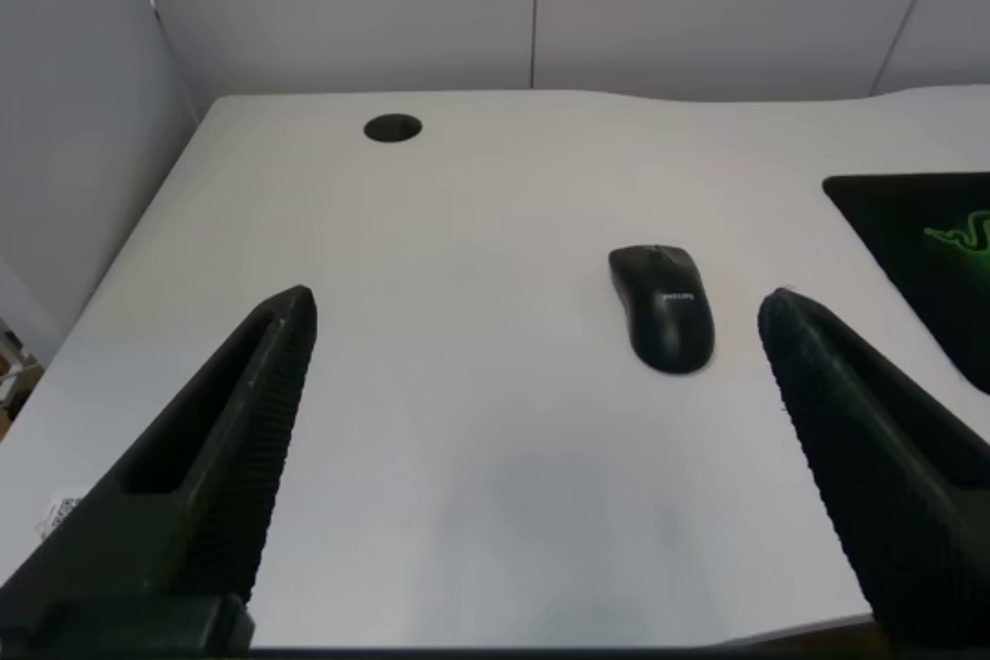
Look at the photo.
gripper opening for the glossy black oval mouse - 5.1 centimetres
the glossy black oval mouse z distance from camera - 38.1 centimetres
